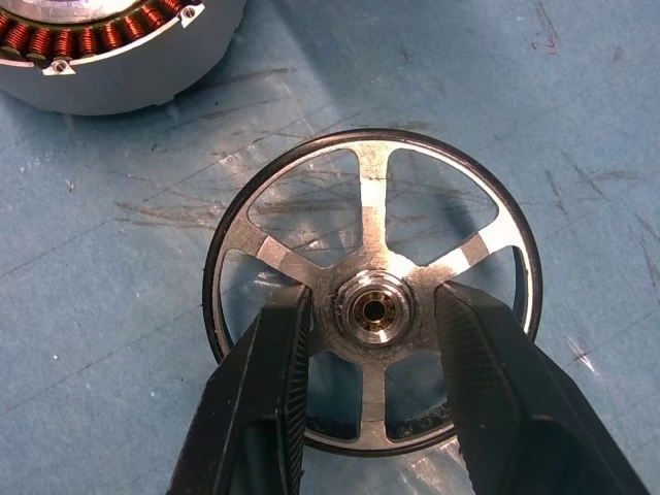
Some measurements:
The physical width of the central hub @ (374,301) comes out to 1.8 cm.
